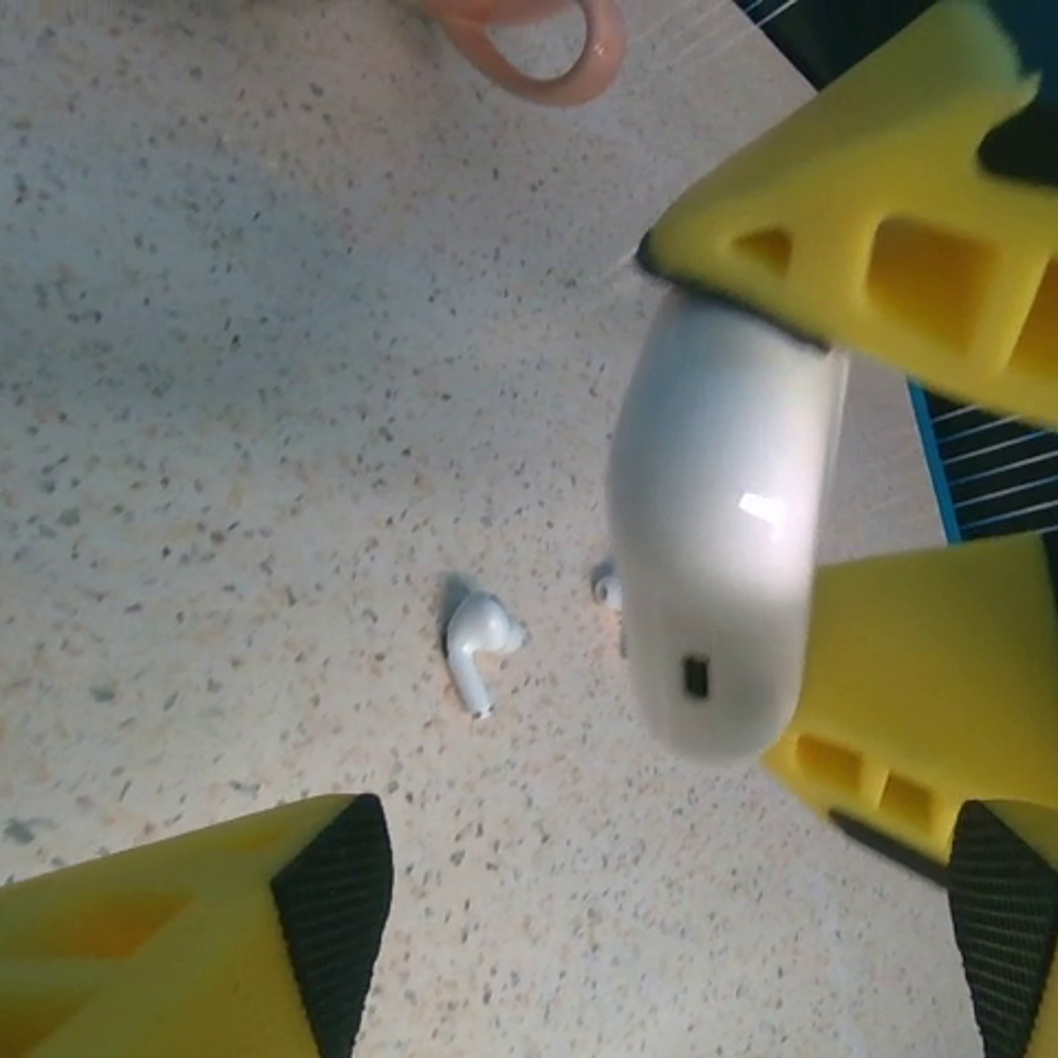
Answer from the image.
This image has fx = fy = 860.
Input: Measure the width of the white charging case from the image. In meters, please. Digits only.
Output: 0.021
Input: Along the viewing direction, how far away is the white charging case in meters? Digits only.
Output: 0.079
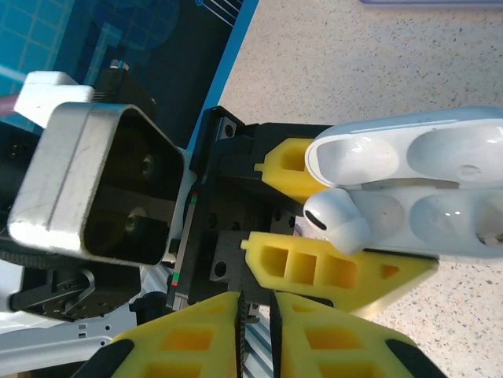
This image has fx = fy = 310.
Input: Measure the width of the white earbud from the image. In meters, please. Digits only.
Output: 0.014
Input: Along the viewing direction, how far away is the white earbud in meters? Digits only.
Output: 0.096
